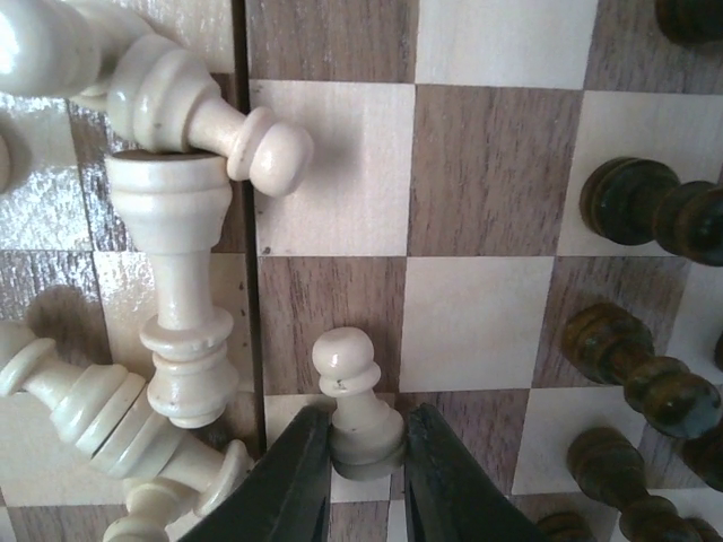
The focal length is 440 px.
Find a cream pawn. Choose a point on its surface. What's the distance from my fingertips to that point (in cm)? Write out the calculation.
Where the fingertips would meet: pixel (366, 427), depth ≈ 9.5 cm
Cream pawn: pixel (367, 429), depth ≈ 8.4 cm
Ahead = object depth - fingertip depth = 8.4 - 9.5 = -1.1 cm
Right of the fingertips ≈ 0.0 cm
Down from the fingertips ≈ -0.4 cm
Straight-line distance = sqrt(ahead^2 + right^2 + down^2) = sqrt((-1.1)^2 + 0.0^2 + (-0.4)^2) = 1.2 cm
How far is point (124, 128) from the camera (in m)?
0.061
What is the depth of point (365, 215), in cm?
8.1
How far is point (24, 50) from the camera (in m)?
0.046
